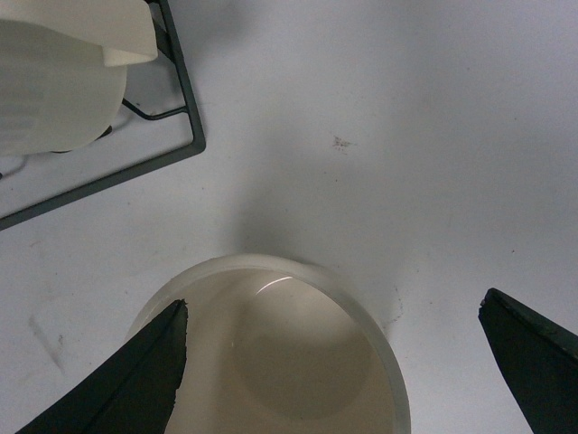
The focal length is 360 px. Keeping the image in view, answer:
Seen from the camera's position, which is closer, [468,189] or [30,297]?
[468,189]

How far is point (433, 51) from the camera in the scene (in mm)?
196

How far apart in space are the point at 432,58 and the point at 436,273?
0.384 feet

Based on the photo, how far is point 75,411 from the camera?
0.206 feet

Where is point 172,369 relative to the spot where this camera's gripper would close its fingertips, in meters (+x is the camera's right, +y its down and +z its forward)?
(-0.037, 0.015, -0.011)

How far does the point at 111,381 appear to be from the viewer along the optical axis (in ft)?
0.23

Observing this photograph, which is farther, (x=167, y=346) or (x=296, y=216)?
(x=296, y=216)

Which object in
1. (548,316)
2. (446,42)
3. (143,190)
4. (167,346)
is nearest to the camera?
(167,346)

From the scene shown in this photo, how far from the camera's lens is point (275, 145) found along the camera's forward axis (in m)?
0.21

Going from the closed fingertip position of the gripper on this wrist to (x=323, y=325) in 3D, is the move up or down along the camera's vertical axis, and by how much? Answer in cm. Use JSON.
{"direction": "down", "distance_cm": 3.1}

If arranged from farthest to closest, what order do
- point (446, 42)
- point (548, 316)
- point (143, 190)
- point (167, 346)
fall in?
point (143, 190)
point (446, 42)
point (548, 316)
point (167, 346)

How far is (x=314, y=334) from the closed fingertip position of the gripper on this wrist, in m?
0.09

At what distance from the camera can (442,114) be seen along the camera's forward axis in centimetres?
19.2

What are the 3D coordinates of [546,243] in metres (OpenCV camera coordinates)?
(0.127, 0.011, 0.175)

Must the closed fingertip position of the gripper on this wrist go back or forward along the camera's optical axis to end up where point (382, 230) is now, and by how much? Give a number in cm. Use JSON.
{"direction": "forward", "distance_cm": 9.1}

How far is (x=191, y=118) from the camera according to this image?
21.1cm

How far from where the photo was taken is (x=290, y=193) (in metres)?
0.20

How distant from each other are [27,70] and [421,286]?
18.4 centimetres

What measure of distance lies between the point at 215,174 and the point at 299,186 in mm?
51

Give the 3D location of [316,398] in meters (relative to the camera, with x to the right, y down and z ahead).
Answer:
(0.014, 0.090, 0.182)

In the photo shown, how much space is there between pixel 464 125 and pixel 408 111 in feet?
0.10

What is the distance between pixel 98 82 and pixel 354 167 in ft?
0.42

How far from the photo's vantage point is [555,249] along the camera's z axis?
17.4 cm

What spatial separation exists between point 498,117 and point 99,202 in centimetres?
23.8

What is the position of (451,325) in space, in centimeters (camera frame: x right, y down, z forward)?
(8.1, 5.2, 17.9)

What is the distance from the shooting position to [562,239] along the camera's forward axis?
17.4 centimetres

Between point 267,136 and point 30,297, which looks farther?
point 30,297
